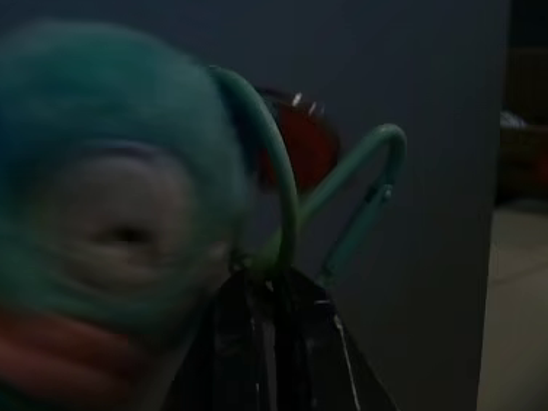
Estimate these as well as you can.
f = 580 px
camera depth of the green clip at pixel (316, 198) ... 11.6 cm
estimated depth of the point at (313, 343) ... 8.3 cm
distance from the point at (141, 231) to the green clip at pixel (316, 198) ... 3.7 cm
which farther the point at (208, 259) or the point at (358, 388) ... the point at (208, 259)
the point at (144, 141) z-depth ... 9.1 cm
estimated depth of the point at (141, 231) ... 9.4 cm
